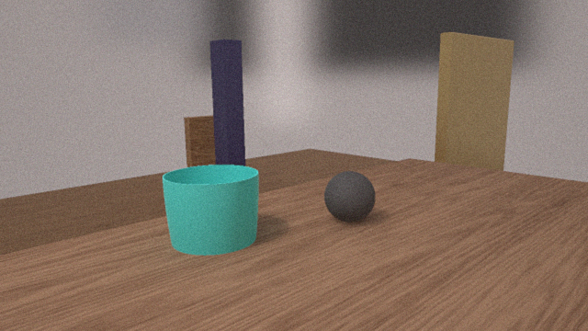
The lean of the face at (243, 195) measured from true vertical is 2°.
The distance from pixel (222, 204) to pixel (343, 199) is 0.16 m.
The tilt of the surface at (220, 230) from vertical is 5°.
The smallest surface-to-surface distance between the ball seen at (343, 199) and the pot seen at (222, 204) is 0.09 m.
